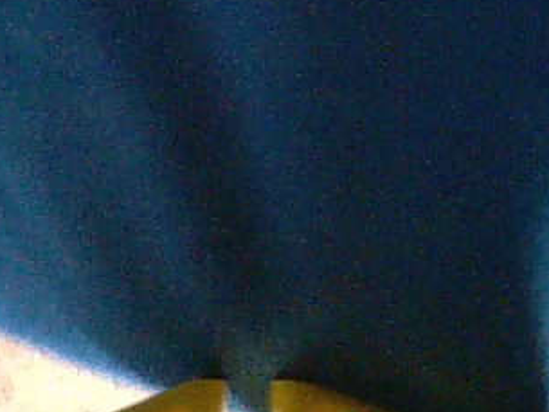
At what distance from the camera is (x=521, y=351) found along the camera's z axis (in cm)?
7.5

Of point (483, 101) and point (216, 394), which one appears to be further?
point (216, 394)

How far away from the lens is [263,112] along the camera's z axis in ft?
0.24

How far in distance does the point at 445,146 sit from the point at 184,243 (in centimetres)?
3.8

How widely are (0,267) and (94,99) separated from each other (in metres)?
0.05

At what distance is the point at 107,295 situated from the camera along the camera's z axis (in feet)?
0.34

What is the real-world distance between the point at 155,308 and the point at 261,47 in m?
0.05

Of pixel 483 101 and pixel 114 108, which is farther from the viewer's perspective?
pixel 114 108

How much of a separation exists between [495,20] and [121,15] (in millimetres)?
39

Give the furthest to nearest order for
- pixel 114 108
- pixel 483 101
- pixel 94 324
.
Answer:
pixel 94 324 > pixel 114 108 > pixel 483 101

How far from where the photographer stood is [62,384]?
0.471 feet

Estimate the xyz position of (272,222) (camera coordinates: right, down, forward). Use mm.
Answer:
(0, 2, 81)

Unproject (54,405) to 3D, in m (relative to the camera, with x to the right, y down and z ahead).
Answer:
(-0.047, 0.043, 0.152)

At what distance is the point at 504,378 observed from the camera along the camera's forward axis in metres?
0.08

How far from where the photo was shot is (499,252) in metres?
0.07

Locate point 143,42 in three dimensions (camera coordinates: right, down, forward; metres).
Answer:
(-0.014, -0.018, 0.074)

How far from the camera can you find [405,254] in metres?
0.07

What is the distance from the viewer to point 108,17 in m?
0.07

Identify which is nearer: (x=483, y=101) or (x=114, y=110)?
(x=483, y=101)

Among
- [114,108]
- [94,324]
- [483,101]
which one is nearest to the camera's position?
[483,101]

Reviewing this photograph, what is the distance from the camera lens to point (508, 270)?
0.230ft

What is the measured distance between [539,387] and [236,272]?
1.42 inches
